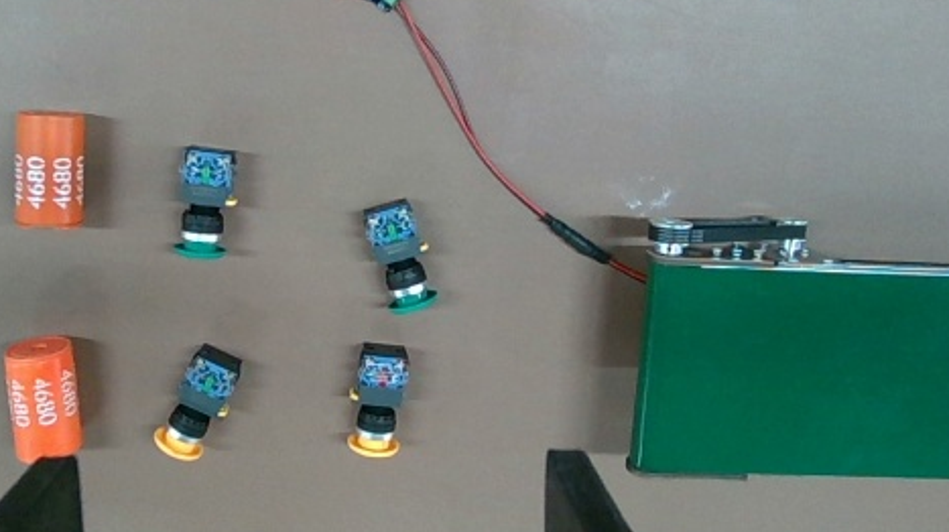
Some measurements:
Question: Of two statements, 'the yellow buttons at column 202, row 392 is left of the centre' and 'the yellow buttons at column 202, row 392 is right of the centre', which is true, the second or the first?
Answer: the first

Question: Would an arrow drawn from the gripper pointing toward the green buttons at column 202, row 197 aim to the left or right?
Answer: left

